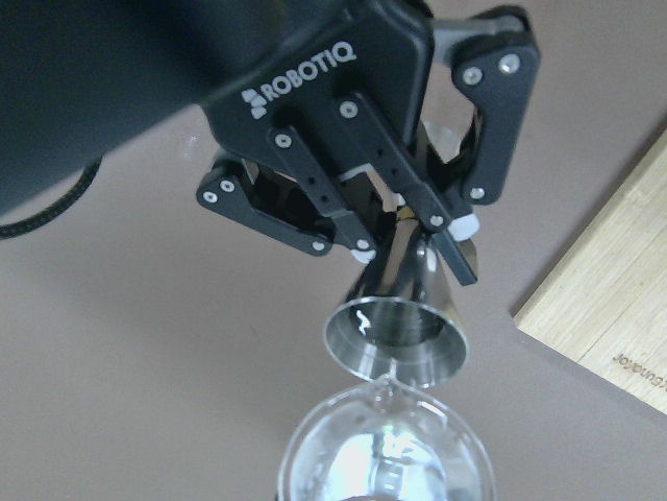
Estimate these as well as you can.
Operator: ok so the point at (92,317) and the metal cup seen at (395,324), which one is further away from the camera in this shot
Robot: The point at (92,317).
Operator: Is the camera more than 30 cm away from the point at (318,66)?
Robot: No.
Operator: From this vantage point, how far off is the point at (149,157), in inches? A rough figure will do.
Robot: ~18 in.
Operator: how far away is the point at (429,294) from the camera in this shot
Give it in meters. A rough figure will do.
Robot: ~0.16 m.
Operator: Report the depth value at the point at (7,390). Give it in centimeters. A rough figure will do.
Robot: ~59 cm.
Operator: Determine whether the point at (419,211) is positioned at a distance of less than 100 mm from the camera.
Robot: No.
